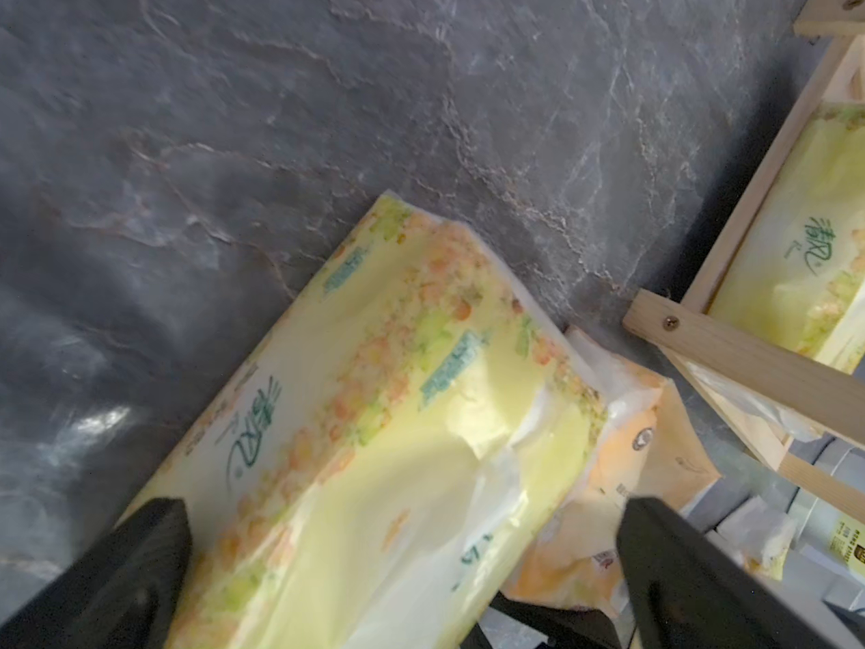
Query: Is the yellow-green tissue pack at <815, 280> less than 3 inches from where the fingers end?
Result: Nope
